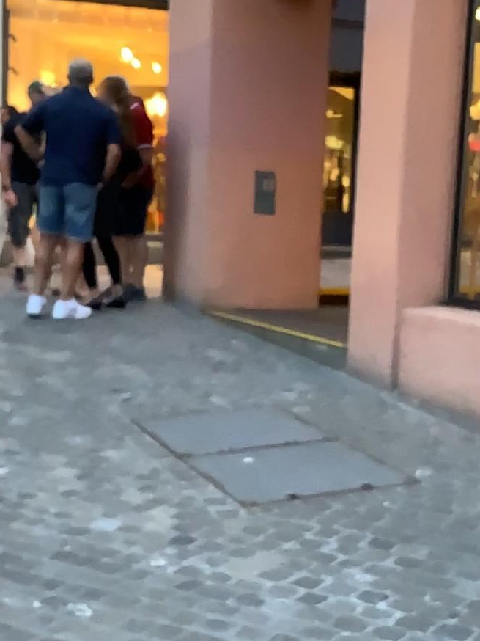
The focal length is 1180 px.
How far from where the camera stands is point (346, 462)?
4558mm

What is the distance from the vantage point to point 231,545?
12.0 ft

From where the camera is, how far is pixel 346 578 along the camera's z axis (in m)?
3.35

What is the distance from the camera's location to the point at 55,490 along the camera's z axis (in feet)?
14.0
